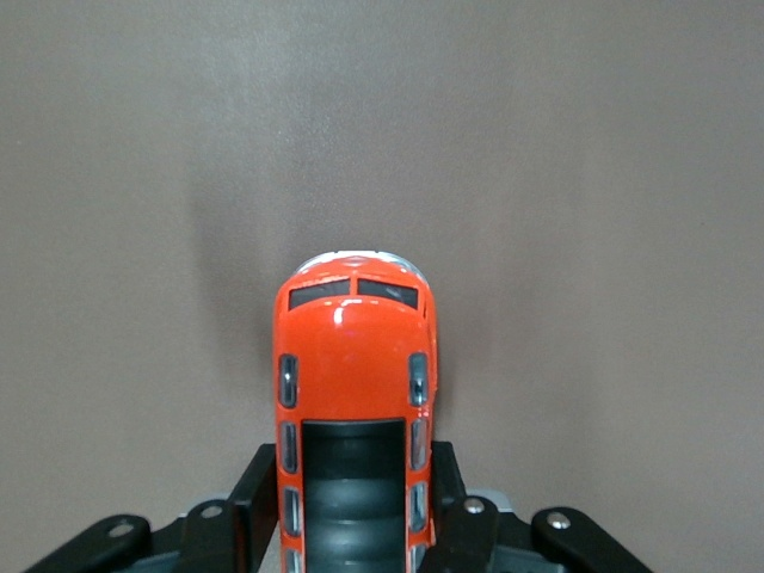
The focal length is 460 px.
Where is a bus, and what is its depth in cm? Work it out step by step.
Position in the image: (353, 313)
Edge pixels: (276, 411), (432, 411)
Size in the image = 432 − 276 = 156 px
Physical size ≈ 4.2 cm
Distance = focal length × physical size / size in the image = 460 × 4.2 / 156 = 12.4 cm
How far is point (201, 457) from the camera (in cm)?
17.2
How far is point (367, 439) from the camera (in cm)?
12.1
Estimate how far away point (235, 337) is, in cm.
16.9
